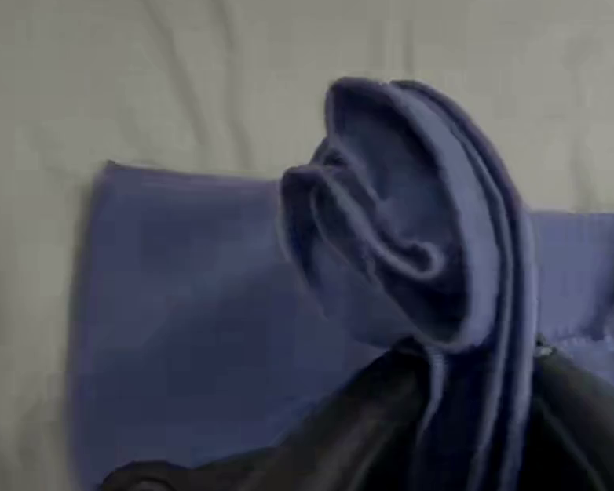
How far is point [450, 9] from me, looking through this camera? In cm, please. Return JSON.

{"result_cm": 25}

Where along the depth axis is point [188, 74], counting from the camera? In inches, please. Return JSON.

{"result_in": 7}

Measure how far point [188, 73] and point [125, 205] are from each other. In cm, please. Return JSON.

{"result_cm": 6}

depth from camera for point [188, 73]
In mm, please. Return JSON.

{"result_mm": 185}

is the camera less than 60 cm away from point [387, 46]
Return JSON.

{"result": true}

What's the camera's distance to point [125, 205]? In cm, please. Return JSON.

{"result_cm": 17}

